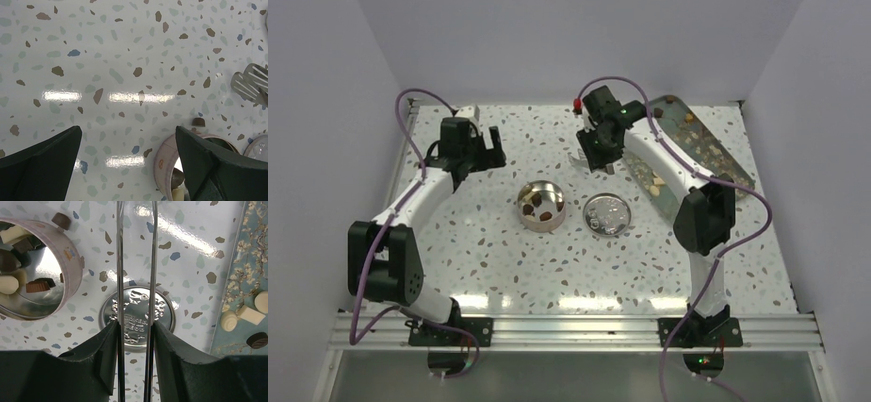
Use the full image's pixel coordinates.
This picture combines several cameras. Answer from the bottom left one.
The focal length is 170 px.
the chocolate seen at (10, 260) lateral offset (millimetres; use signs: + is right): -185
